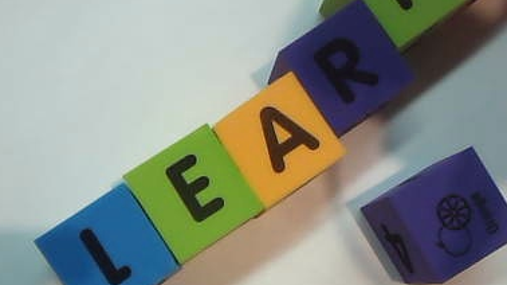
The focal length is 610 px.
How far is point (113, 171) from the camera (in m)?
0.339
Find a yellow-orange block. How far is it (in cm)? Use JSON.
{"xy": [276, 136], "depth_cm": 29.4}
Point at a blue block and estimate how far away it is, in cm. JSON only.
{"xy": [107, 253], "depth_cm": 28.5}
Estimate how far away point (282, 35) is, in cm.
35.1
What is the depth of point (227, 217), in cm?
29.1
